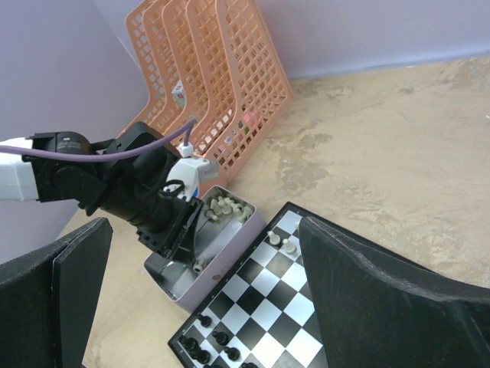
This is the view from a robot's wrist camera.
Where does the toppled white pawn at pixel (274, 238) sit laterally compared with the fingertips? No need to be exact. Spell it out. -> right: four inches
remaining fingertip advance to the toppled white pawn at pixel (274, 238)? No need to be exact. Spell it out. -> seven inches
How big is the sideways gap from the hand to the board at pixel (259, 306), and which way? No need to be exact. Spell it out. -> right: three inches
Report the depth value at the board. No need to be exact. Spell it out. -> eighteen inches
